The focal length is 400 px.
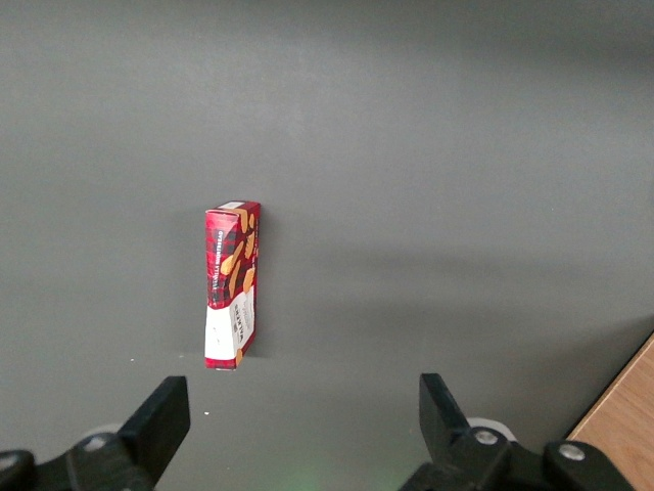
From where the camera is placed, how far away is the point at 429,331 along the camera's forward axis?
57.5 centimetres

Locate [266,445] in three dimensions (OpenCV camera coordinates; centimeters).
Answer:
(-10.2, 31.1, 63.1)

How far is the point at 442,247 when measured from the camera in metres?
0.540

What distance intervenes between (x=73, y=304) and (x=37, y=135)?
0.763 feet

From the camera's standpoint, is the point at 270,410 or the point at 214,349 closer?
the point at 214,349

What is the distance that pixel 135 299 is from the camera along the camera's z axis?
56.2 cm

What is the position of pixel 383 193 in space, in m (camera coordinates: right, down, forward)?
(0.071, -0.075, 0.523)

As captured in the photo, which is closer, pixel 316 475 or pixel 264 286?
pixel 264 286

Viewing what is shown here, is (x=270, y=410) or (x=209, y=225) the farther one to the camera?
(x=270, y=410)

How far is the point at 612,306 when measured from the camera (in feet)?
1.834

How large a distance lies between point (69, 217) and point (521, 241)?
0.613 meters

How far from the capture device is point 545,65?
18.86 inches

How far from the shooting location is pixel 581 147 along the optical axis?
0.505 m

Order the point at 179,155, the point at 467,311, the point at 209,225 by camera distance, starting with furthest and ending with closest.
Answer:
the point at 467,311 → the point at 179,155 → the point at 209,225

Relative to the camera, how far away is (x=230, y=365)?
515 millimetres

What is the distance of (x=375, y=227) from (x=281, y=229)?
0.416 ft

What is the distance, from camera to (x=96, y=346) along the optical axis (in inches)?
22.92

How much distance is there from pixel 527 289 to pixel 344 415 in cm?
33.1

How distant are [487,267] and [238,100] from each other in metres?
0.398

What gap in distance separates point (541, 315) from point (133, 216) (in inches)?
23.00

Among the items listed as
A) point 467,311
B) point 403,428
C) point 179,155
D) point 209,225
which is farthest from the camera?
point 403,428

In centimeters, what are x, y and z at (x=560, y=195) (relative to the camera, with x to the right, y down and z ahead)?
(30.4, -7.3, 52.0)

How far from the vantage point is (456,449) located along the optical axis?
0.093 meters
